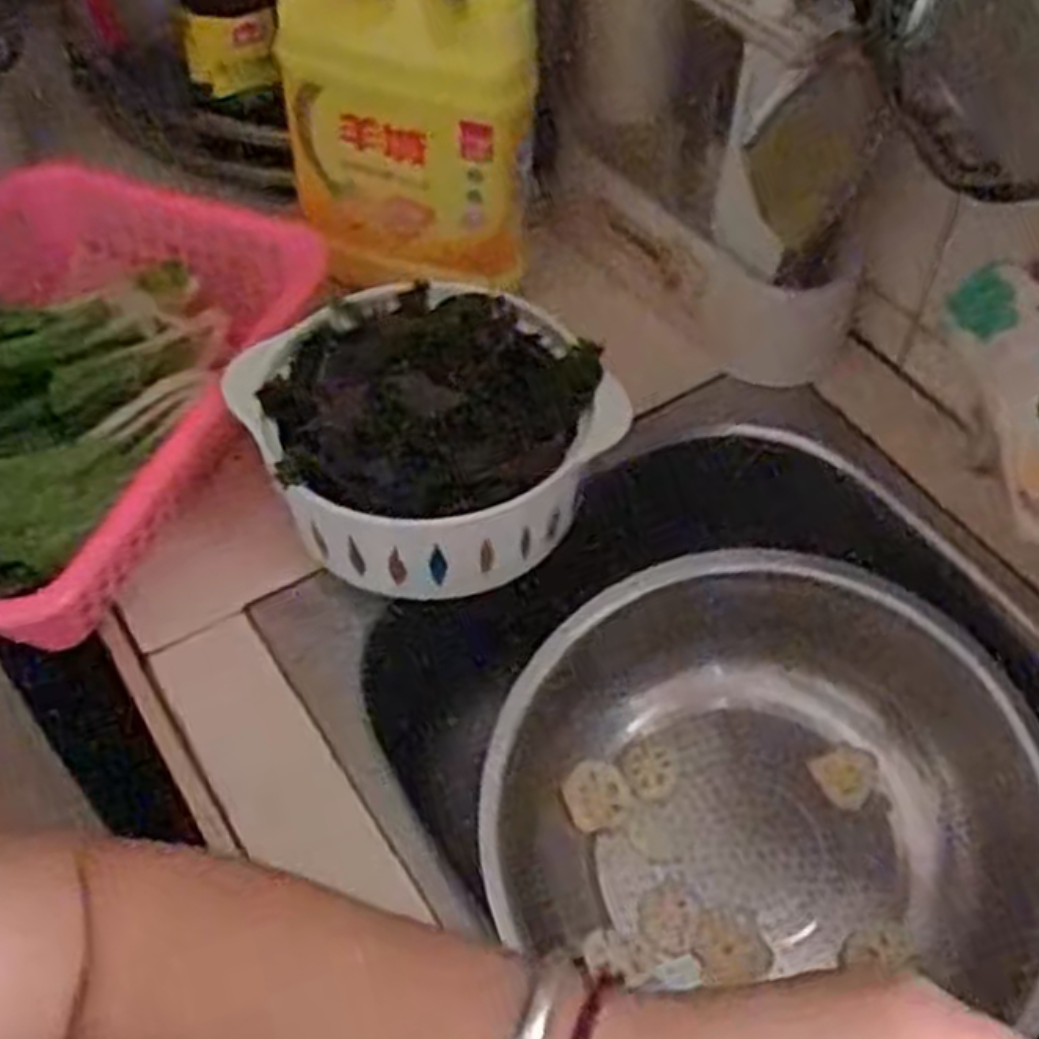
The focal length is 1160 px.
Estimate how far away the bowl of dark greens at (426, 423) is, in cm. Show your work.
Endpoints: (291, 519), (598, 347)
Physical size ≈ 18.8 cm
Size in the image = √((598 − 291)² + (519 − 347)²) = 352 px
Distance from the camera = focal length × physical size ÷ size in the image = 1160 × 18.8 ÷ 352 = 62.0 cm
